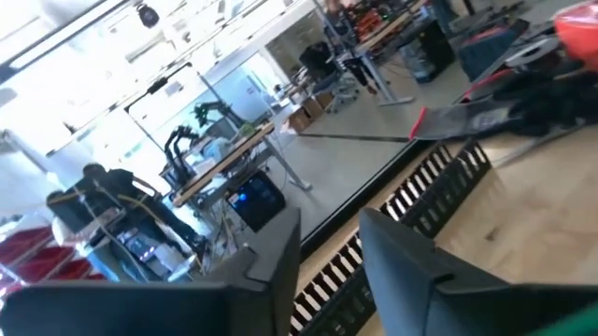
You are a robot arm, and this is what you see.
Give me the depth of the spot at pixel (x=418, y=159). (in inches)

19.2

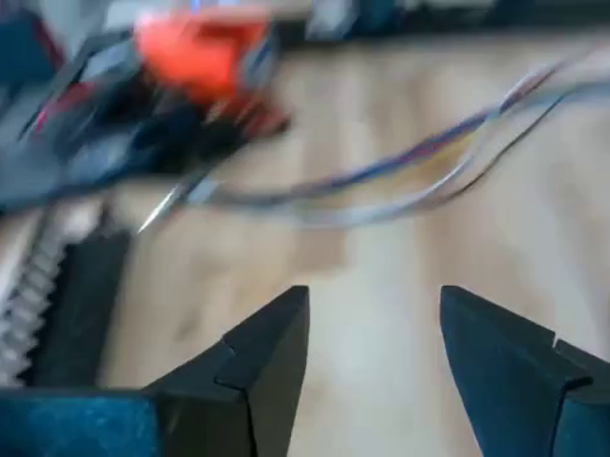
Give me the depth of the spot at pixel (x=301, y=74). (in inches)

19.3

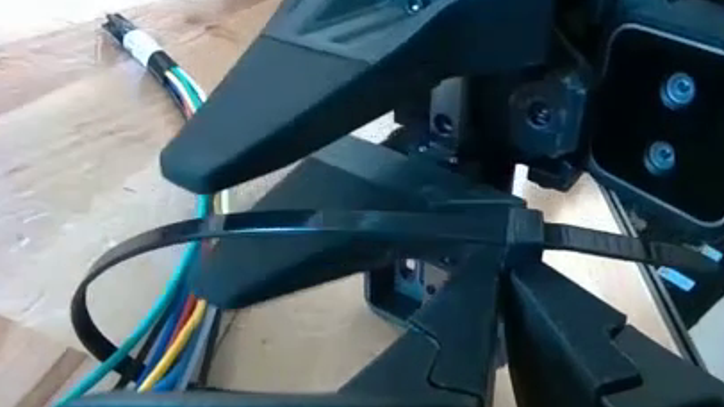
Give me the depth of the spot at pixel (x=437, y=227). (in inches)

4.8

